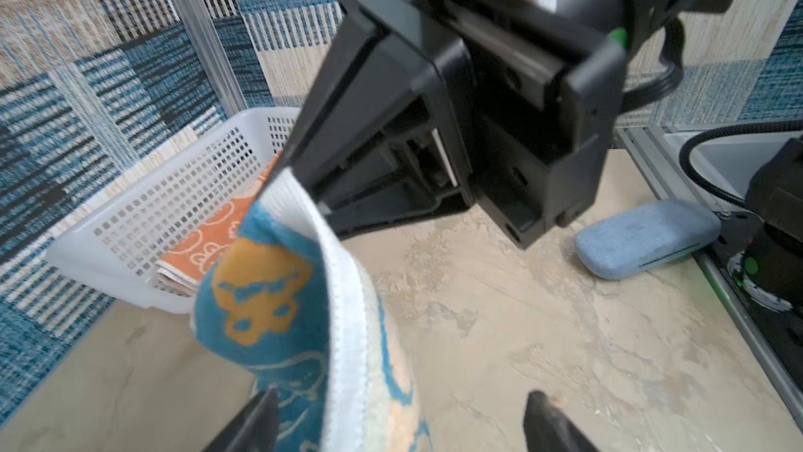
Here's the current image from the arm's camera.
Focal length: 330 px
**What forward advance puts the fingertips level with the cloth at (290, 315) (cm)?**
around 3.0 cm

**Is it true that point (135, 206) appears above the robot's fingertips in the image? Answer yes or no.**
yes

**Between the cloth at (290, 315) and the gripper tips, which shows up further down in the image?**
the gripper tips

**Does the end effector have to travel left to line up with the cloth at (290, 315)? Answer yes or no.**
yes

